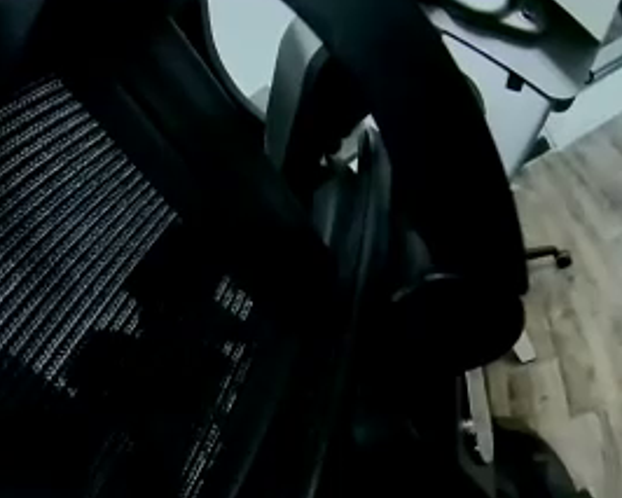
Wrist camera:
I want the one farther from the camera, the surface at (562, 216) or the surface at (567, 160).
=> the surface at (567, 160)
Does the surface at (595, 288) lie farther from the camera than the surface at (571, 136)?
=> no
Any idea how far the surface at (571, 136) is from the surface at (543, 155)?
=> 0.19 metres
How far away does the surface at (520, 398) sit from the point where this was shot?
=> 1.02 metres
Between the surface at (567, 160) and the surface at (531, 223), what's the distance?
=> 0.48 metres
